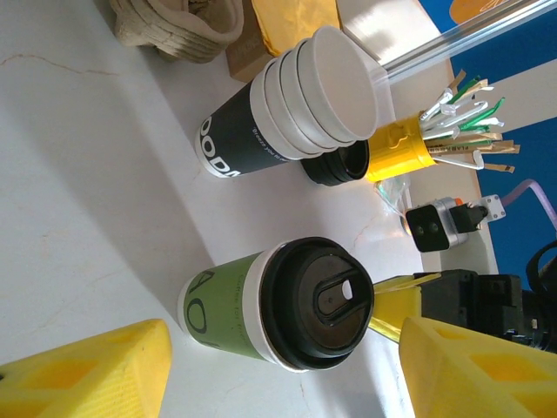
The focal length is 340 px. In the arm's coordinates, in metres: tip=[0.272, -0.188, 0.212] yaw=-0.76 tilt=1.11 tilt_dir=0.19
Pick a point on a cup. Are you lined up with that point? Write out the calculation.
Cup: at (291, 305)
Where the gripper would land if lowered vertically: (50, 339)
Gap right in the image ~ 0.085 m
Gap up in the image ~ 0.019 m
Image right, in the arm's axes = (cos(yaw), sin(yaw)) = (cos(-0.76), sin(-0.76)) = (0.725, -0.689)
Image up, in the arm's axes = (-sin(yaw), cos(yaw)) = (0.689, 0.725)
Move = gap right * image right + gap up * image up = 0.085 * (0.725, -0.689) + 0.019 * (0.689, 0.725) = (0.075, -0.045) m
Target = tip + move = (0.272, -0.188) + (0.075, -0.045) = (0.347, -0.233) m
Length of the move = sqrt(0.075**2 + (-0.045)**2) = 0.087 m
Lined up (within 0.02 m)? 0.087 >= 0.02, so no
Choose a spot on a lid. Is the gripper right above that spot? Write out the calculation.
Lid: at (316, 322)
Where the gripper would land if lowered vertically: (50, 339)
Gap right in the image ~ 0.105 m
Gap up in the image ~ 0.010 m
Image right, in the arm's axes = (cos(yaw), sin(yaw)) = (cos(-0.76), sin(-0.76)) = (0.725, -0.689)
Image up, in the arm's axes = (-sin(yaw), cos(yaw)) = (0.689, 0.725)
Move = gap right * image right + gap up * image up = 0.105 * (0.725, -0.689) + 0.010 * (0.689, 0.725) = (0.083, -0.065) m
Target = tip + move = (0.272, -0.188) + (0.083, -0.065) = (0.355, -0.253) m
Length of the move = sqrt(0.083**2 + (-0.065)**2) = 0.105 m
Lined up (within 0.02 m)? 0.105 >= 0.02, so no
